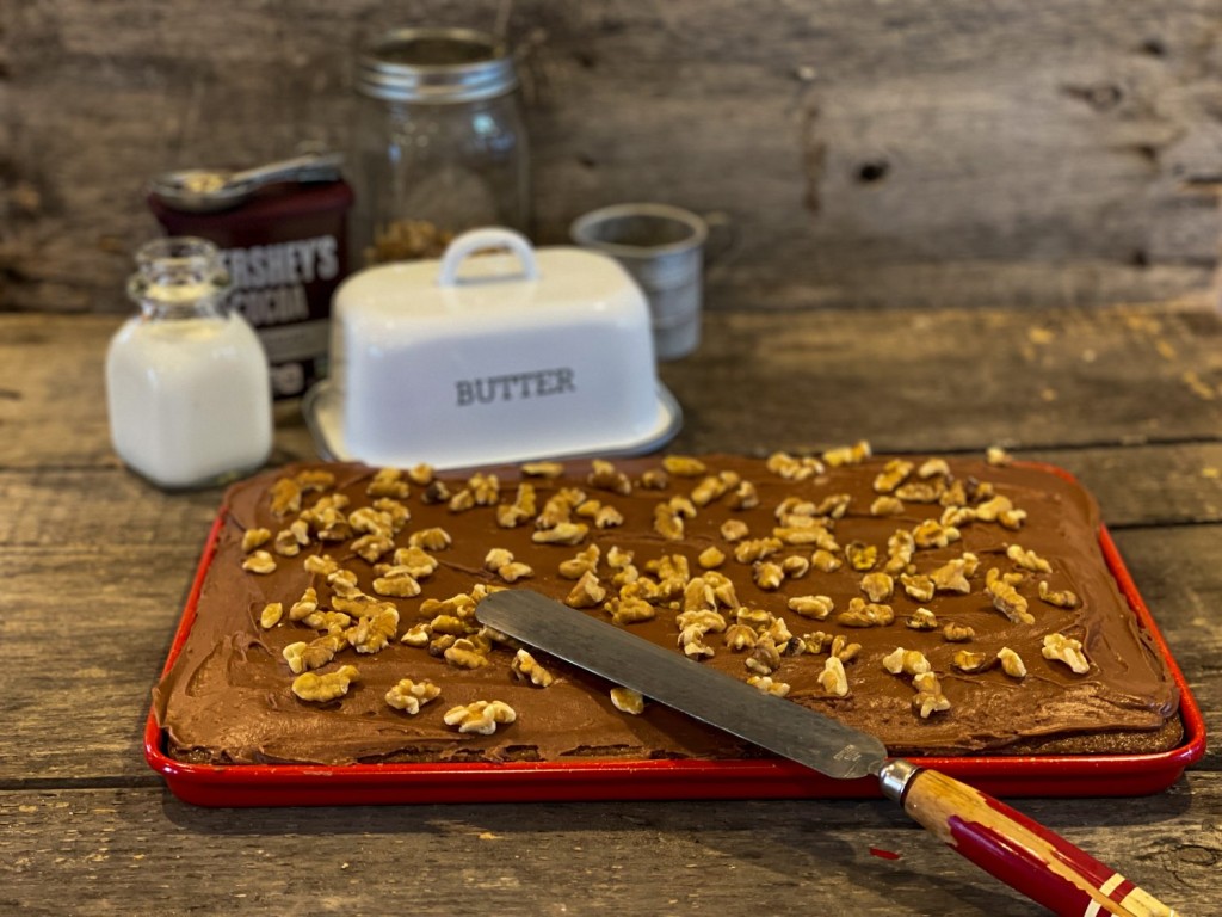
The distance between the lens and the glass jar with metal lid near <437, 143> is 110.8cm.
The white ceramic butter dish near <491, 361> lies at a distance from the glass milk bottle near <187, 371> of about 14.1cm.
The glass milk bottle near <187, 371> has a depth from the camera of 98.8cm.
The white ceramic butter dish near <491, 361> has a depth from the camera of 101.2cm.
